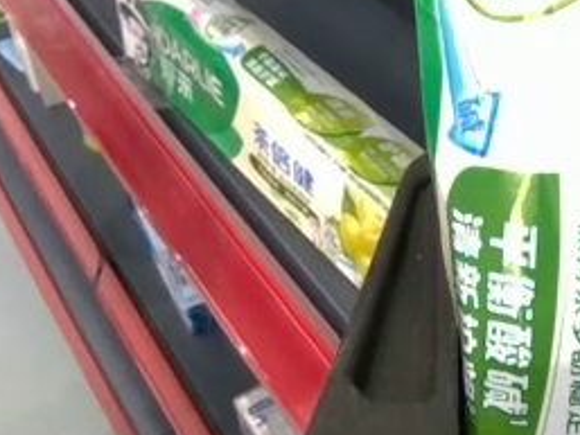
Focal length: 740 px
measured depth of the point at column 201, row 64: 339 millimeters
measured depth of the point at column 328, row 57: 424 millimeters
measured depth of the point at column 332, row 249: 301 millimeters
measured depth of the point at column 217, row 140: 356 millimeters
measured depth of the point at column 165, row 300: 864 millimeters
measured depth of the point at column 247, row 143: 332 millimeters
